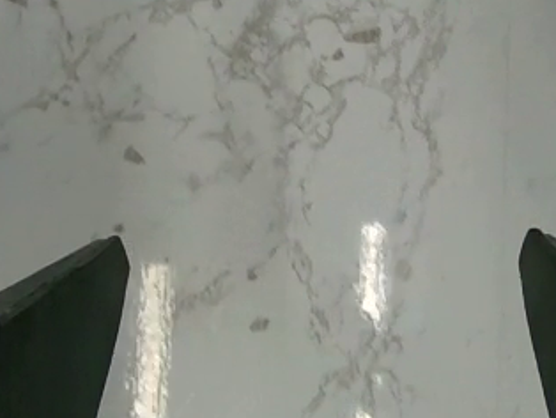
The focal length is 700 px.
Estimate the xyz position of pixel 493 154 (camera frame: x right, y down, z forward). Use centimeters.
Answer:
(13.6, -3.4, 42.8)

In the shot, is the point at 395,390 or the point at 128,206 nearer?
the point at 128,206

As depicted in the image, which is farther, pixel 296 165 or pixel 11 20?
pixel 296 165

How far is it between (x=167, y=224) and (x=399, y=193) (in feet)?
0.450

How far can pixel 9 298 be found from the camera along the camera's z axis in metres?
0.110

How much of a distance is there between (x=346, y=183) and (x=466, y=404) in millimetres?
157

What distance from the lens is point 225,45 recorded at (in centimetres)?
34.5

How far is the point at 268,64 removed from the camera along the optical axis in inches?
14.00

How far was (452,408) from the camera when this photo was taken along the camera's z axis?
1.351 ft

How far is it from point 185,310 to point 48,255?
68 millimetres

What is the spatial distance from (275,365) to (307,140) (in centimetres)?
11.7

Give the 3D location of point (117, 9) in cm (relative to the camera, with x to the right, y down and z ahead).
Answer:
(-7.4, -9.2, 32.0)

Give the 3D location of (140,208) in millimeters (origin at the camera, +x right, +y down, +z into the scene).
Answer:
(-63, -1, 326)

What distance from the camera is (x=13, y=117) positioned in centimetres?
30.0

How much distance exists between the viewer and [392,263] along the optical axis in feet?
1.286

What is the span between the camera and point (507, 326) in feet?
1.420

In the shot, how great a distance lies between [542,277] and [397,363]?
27.4 centimetres

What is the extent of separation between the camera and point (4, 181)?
0.299 m

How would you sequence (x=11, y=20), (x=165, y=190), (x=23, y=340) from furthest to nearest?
(x=165, y=190) → (x=11, y=20) → (x=23, y=340)

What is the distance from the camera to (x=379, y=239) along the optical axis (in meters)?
0.388

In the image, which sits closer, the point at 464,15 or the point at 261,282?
the point at 261,282

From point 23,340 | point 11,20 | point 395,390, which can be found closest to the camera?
point 23,340

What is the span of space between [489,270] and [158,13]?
0.818ft
